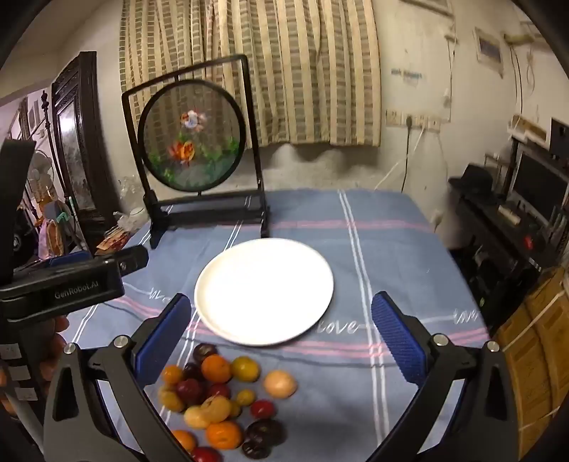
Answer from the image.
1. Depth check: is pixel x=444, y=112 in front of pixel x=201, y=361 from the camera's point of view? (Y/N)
N
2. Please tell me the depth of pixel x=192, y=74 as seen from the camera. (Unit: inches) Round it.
15 inches
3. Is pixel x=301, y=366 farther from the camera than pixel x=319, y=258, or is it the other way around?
Pixel x=319, y=258
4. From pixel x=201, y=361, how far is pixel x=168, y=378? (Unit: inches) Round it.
2 inches
